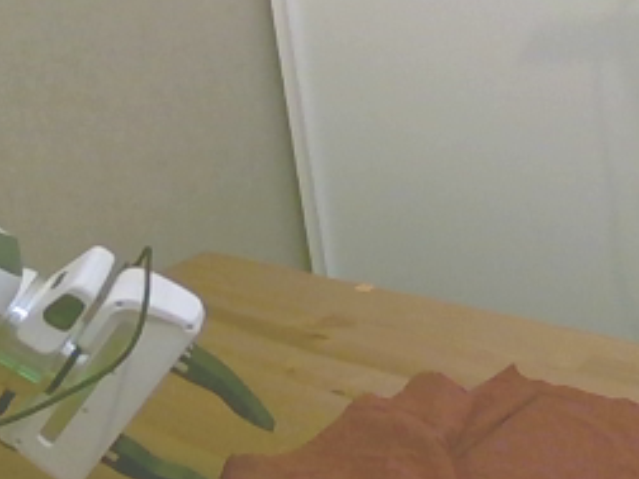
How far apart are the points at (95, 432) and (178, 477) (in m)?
0.081
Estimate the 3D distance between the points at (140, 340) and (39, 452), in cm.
14.1
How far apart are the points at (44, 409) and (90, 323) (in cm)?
10.0
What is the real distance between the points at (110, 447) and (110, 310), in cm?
13.8
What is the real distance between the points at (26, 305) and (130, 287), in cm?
8.0
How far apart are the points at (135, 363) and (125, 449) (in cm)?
9.0
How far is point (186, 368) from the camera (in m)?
0.782
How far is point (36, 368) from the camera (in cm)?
74.9
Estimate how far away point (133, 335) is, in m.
0.764
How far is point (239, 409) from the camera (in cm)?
79.4
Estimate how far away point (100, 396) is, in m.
0.786
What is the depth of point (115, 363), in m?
0.774
